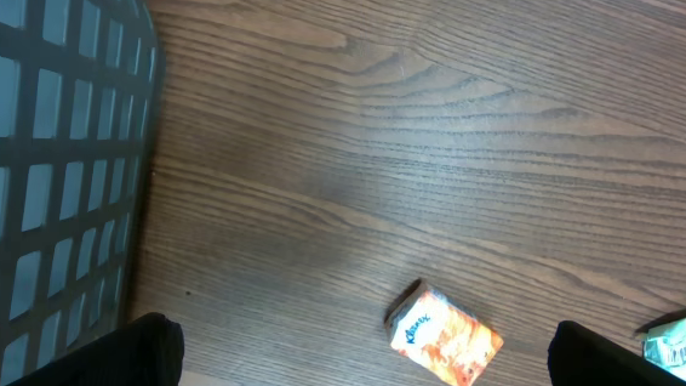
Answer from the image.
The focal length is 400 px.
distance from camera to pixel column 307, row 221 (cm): 30.7
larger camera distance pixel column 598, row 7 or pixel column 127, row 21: pixel column 598, row 7
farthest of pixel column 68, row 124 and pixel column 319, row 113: pixel column 319, row 113
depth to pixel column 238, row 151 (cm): 30.1
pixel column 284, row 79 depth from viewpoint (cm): 29.6
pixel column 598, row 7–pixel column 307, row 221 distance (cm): 27.7
